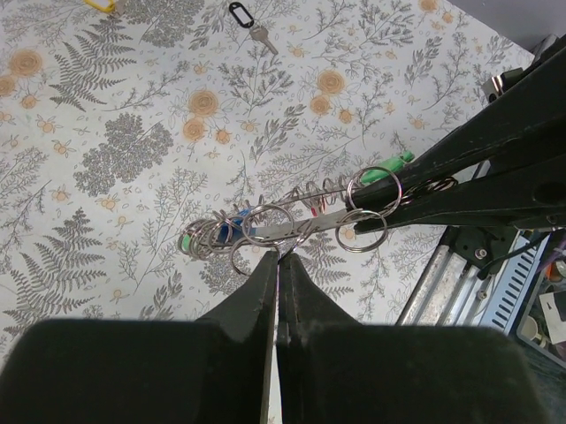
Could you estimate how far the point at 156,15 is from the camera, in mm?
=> 485mm.
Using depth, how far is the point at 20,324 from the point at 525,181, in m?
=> 0.483m.
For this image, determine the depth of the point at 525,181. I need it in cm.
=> 11.8cm.
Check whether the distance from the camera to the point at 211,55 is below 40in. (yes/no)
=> Yes.
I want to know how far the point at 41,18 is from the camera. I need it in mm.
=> 465mm.
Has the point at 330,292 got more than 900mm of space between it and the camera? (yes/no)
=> No.
